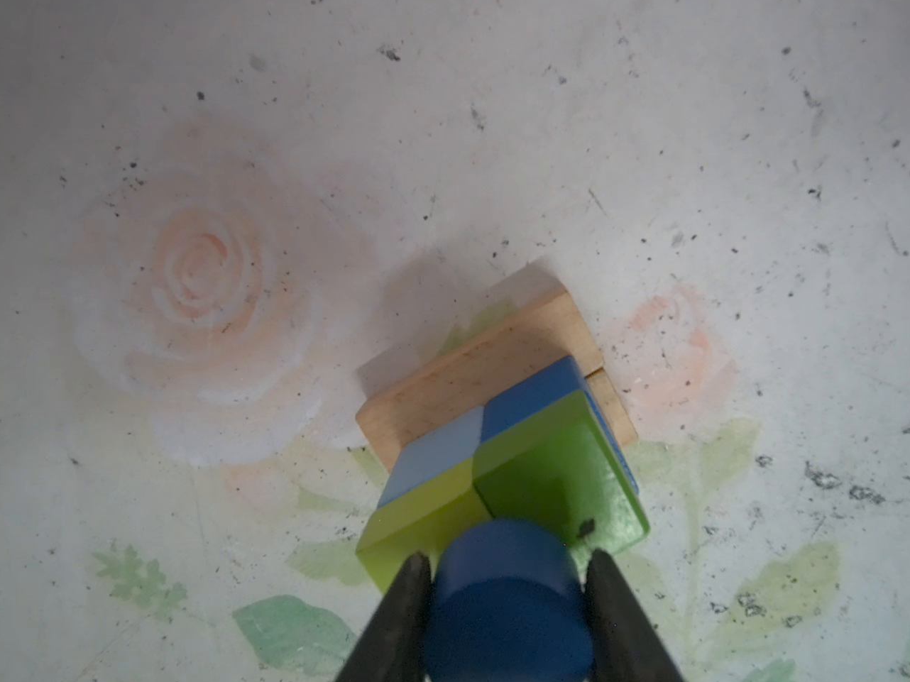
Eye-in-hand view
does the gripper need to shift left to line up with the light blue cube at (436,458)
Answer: Yes
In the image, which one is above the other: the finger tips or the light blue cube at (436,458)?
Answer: The light blue cube at (436,458)
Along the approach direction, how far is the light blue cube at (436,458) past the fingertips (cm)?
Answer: ~3.5 cm
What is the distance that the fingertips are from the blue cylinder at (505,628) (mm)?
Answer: ~13 mm
